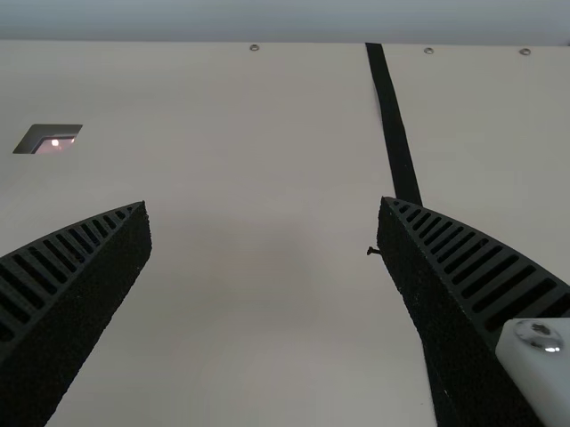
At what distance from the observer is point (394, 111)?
0.42 meters

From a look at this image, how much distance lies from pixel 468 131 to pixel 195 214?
322mm

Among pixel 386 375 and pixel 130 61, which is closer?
pixel 386 375

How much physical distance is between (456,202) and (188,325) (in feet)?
0.89

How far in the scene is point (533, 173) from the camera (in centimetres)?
36.5

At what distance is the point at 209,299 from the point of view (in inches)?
11.15

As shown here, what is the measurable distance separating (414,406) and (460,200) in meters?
0.20

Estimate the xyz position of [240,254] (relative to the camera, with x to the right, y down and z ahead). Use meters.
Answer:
(-0.039, 0.037, 0.308)

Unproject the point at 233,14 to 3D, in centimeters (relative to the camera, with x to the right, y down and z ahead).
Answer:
(-8.1, -31.0, 54.1)

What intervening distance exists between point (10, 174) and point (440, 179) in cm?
45.4

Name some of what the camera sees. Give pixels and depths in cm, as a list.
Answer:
- black strip [389,116]: 41.8 cm

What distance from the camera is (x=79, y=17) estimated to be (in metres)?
0.56

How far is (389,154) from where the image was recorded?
380mm

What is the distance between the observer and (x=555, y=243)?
1.031 feet

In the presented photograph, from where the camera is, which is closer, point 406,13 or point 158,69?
point 158,69

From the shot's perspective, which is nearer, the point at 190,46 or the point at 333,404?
the point at 333,404

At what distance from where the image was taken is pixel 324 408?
0.23m

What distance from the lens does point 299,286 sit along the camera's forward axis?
290mm
